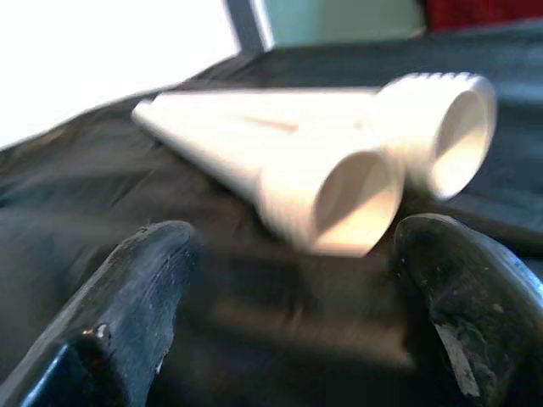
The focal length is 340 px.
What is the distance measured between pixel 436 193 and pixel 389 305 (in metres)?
0.048

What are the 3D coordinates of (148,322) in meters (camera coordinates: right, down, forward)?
(-0.025, 0.025, 0.068)

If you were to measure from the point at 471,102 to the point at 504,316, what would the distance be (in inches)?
3.41

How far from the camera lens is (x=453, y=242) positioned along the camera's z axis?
0.076 metres

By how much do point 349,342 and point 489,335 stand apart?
0.120 ft

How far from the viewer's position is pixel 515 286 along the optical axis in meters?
0.061

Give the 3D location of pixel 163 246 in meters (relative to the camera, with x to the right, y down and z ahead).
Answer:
(-0.025, 0.011, 0.078)

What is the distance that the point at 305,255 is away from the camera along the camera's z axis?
119 millimetres

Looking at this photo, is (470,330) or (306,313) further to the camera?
(306,313)

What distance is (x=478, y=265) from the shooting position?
67 millimetres

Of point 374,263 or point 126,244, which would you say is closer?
point 126,244

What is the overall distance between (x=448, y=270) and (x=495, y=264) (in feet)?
0.037

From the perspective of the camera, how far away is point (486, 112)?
0.122m

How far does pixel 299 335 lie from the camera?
96 mm

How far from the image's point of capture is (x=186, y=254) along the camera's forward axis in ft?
0.288

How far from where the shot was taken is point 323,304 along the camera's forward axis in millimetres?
102

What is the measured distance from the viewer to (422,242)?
0.285ft

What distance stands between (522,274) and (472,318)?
1.3 cm

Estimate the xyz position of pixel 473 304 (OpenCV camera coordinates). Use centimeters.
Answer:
(4.0, 2.1, 6.7)

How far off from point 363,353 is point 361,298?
0.053 ft

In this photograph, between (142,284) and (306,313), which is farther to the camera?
(306,313)
